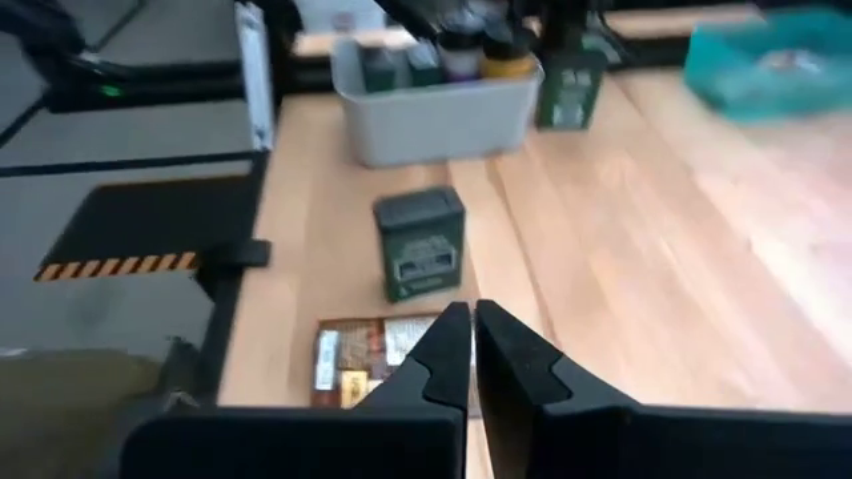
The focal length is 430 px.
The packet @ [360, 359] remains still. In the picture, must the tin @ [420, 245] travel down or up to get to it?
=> down
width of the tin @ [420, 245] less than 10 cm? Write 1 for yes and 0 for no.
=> 1
